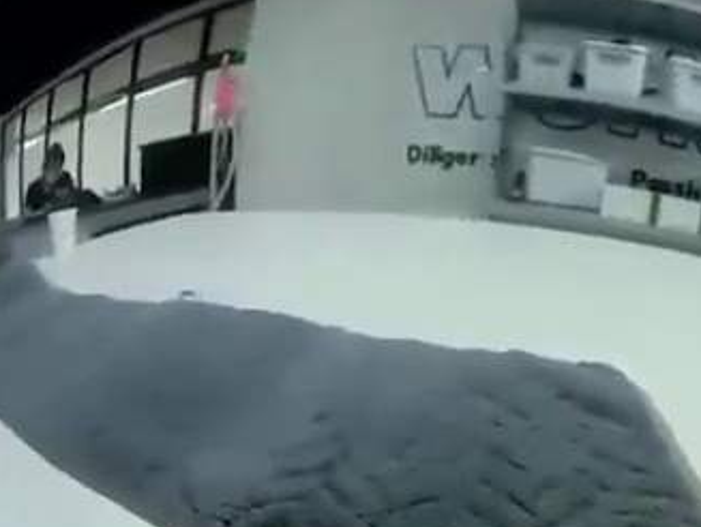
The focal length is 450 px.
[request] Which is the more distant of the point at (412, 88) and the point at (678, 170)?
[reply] the point at (412, 88)
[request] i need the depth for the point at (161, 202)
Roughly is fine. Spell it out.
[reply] two hundred seventy-one centimetres
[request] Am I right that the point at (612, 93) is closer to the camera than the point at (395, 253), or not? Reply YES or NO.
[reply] NO
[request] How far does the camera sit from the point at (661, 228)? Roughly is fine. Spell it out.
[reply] one hundred seventy-seven centimetres
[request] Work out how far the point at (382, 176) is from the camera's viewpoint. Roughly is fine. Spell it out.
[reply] two hundred seventy-four centimetres
